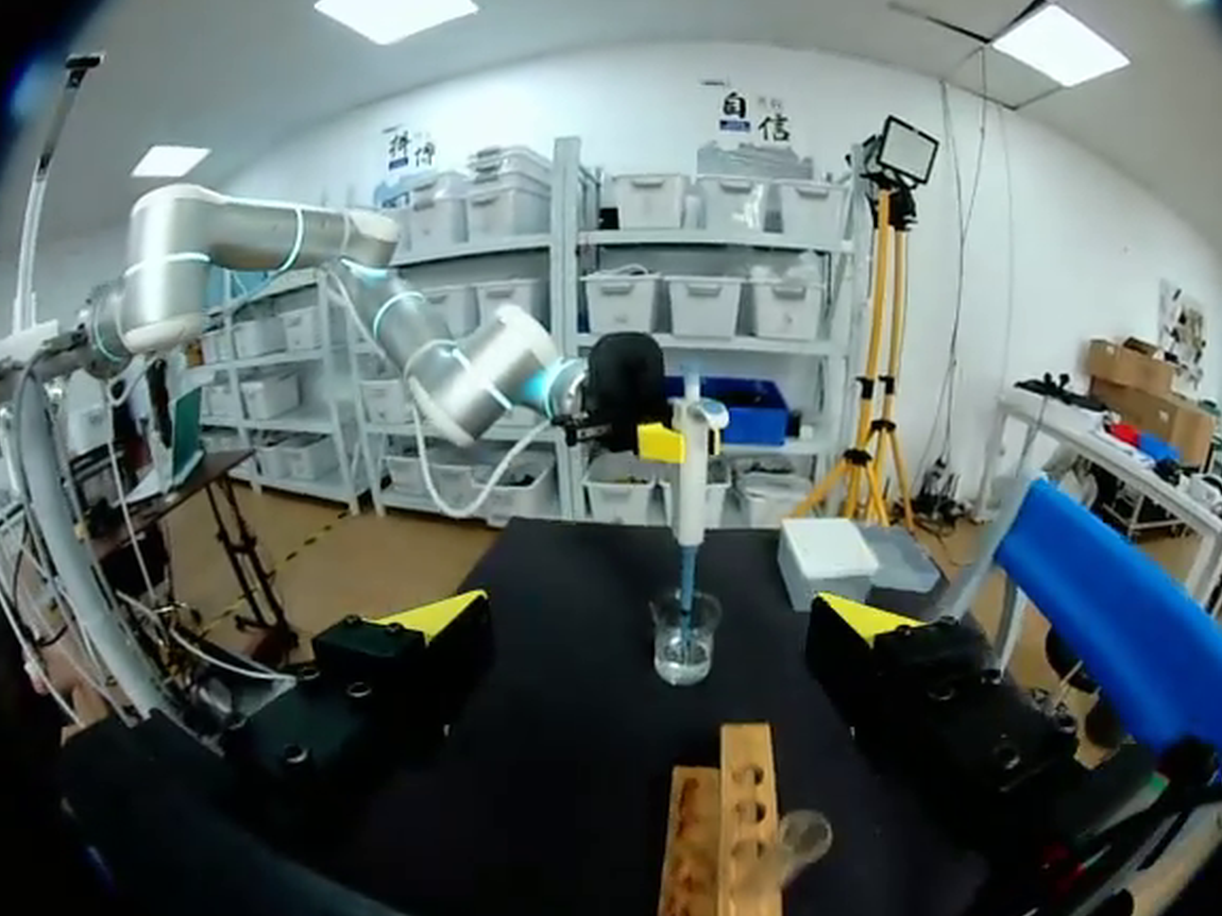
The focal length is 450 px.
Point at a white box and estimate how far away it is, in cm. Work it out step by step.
Pixel: (702, 300)
Opposite edges: (671, 305), (737, 308)
Size in the image = √((737 − 671)² + (308 − 305)²) = 66 px
Physical size ≈ 24.5 cm
Distance = focal length × physical size / size in the image = 450 × 24.5 / 66 = 167.0 cm
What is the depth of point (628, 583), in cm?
57.9
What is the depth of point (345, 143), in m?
1.987
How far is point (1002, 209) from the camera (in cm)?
178.6
